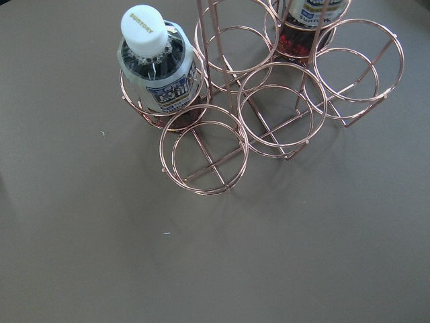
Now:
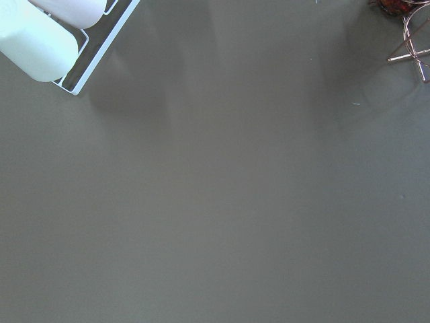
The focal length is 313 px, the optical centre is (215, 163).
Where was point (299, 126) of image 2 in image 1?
[114, 273]
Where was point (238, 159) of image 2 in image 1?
out of view
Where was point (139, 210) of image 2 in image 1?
out of view
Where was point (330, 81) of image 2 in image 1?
[135, 215]
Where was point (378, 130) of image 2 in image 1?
[195, 256]
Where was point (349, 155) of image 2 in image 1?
[172, 291]
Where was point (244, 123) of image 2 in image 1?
[57, 285]
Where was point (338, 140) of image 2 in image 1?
[158, 278]
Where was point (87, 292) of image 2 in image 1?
out of view
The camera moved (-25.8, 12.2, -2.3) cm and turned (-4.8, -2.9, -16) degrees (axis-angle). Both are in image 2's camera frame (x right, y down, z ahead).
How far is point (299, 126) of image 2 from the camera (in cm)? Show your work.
Same point in image 1: (114, 273)
Lens distortion: small
With the camera's turn undone = (114, 273) rotated by (4.8, 2.9, 16) degrees = (111, 215)
Parallax in x = 111 - 299 = -188 px
Pixels from centre = 111 - 215 = -104 px
Depth = (focal length * move right - pixels from centre * move ahead) / parallax = (313 * (-25.8) - (-104) * (-2.3)) / (-188) = (-8075.4 - 239.2) / (-188) = -8314.6 / (-188) = 44.2 cm
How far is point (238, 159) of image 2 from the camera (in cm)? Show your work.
Same point in image 1: out of view, so can't triangulate
Depth by eye ~ 44.5 cm
